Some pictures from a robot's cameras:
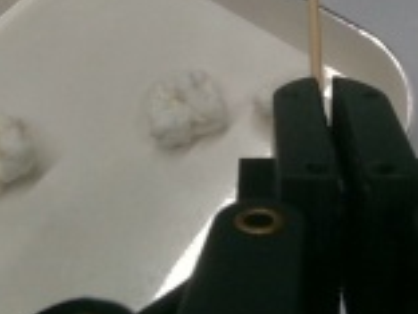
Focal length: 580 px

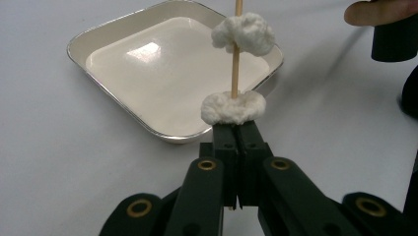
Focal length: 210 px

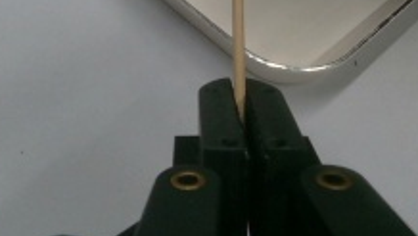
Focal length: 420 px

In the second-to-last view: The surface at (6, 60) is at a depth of 0.187 m.
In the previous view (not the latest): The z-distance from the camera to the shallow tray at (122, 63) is 0.196 m.
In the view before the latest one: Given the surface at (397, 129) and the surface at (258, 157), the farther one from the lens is the surface at (397, 129).
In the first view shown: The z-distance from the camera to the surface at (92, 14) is 0.209 m.
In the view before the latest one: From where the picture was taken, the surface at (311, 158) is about 0.157 m away.
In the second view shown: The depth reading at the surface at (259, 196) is 0.075 m.
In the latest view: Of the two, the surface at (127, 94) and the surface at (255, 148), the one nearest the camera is the surface at (255, 148).
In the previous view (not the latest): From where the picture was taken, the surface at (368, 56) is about 0.248 m away.
